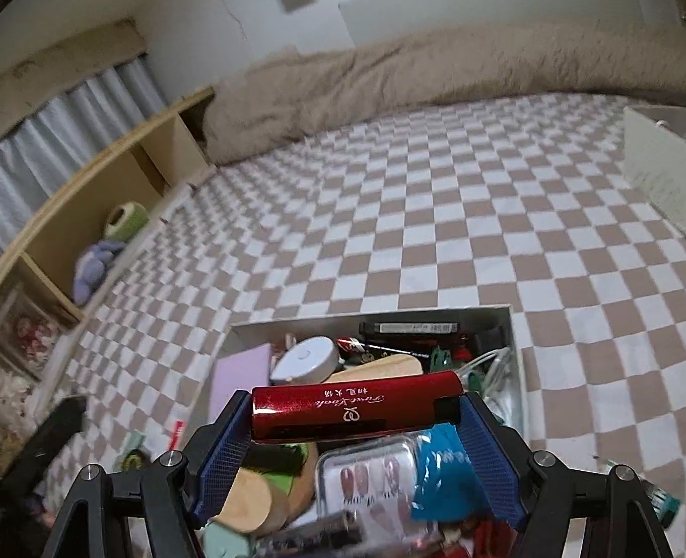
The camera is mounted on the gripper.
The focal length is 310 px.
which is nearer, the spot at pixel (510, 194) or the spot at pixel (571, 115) spot at pixel (510, 194)
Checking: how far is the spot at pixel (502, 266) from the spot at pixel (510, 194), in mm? 141
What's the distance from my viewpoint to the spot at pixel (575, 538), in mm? 99
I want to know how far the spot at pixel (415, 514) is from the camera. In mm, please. 125
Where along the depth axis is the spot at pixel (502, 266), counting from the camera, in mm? 287
